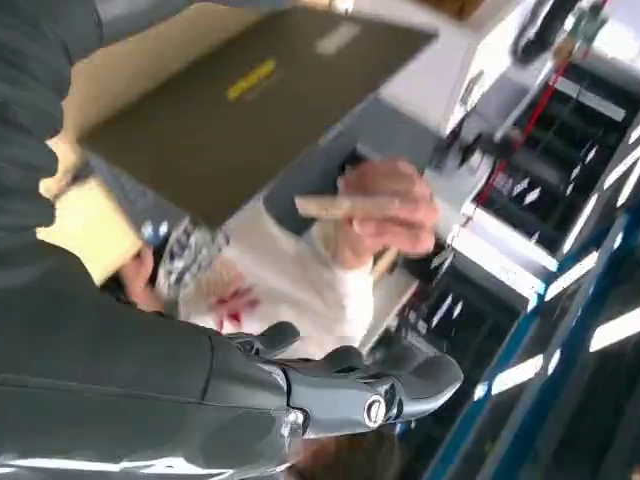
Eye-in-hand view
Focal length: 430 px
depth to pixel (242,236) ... 947 mm
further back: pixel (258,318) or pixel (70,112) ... Pixel (258,318)
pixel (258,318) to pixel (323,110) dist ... 550 mm
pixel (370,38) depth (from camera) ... 517 mm
